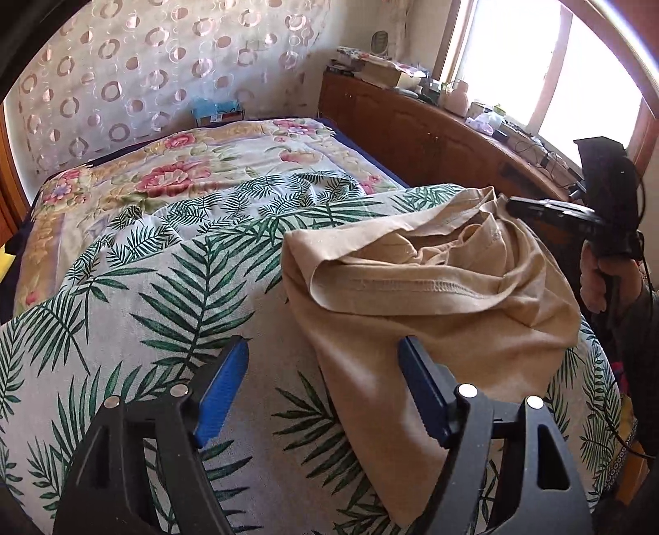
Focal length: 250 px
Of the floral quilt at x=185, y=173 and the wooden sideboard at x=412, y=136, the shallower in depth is the floral quilt.
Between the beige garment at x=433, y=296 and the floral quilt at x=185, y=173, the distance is 85.4 centimetres.
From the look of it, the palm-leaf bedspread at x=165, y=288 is 14.2 centimetres from the camera.
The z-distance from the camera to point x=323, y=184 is 72.5 centimetres.
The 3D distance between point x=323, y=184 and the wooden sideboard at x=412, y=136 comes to 89.0 centimetres.
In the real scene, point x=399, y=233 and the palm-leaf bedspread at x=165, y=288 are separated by 15.3 centimetres, point to point.
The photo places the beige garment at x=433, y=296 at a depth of 12.6 centimetres.
